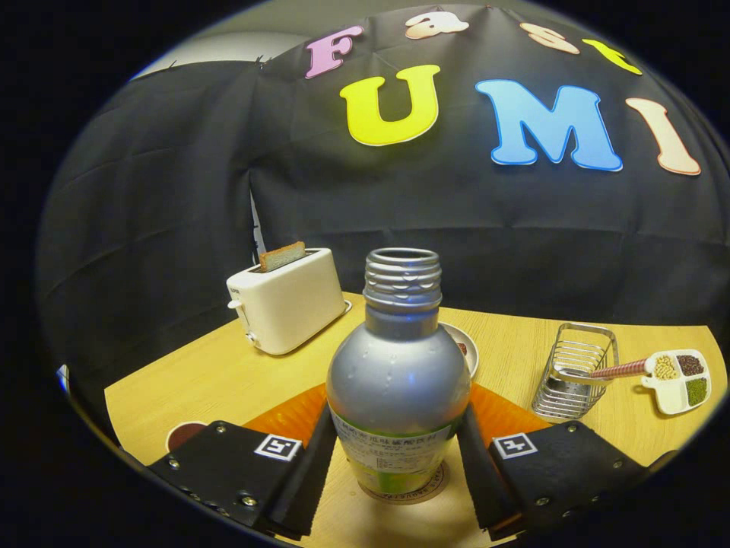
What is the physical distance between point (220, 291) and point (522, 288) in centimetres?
101.0

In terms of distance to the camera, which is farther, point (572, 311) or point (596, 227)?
point (572, 311)

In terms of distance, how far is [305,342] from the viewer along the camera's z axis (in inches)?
18.44

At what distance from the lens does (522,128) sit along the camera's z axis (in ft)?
1.22

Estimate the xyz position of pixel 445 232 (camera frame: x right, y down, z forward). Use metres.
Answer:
(0.188, -0.114, 0.557)

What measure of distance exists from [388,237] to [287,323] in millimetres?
359

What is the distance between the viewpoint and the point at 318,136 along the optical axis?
66.8 centimetres

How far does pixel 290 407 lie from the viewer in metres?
0.11

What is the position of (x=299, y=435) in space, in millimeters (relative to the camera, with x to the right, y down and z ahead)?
(-31, 78, 83)

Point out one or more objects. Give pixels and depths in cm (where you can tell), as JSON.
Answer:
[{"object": "white toaster", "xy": [287, 301], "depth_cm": 45.0}, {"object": "cup", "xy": [184, 435]}, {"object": "round coaster", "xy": [406, 498]}, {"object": "bowl", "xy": [469, 345], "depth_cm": 34.5}, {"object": "silver bottle", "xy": [398, 381], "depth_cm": 8.2}, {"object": "wire rack", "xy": [577, 369]}]

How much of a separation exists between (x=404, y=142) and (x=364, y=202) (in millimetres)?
216

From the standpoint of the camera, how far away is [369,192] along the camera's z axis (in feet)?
2.09

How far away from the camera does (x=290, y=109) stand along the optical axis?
0.70 meters

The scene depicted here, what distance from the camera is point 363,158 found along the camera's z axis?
61.3 cm

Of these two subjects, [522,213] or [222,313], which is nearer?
[522,213]

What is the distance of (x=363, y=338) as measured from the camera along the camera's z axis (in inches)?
3.80

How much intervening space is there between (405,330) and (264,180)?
99.2 cm

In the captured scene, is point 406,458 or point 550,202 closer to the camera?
point 406,458
